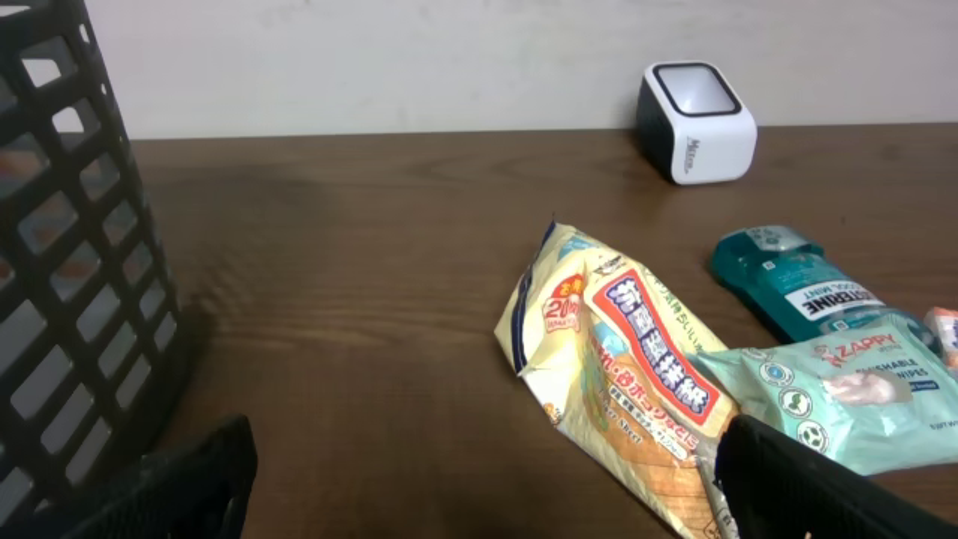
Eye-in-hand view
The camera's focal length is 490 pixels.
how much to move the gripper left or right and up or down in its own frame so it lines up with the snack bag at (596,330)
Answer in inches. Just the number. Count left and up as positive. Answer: -2.3, -2.6
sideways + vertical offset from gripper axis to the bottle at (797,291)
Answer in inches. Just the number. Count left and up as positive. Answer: -7.9, -3.0
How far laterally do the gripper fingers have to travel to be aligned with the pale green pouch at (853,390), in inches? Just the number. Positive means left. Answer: -6.7
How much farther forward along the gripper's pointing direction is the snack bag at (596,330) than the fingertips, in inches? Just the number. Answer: 5.6
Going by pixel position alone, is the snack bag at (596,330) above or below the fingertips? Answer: above
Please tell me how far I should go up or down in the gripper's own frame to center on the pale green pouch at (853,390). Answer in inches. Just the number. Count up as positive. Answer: -2.9
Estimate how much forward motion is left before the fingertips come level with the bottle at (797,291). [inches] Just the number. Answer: 7.9
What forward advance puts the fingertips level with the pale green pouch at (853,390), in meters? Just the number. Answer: 0.104
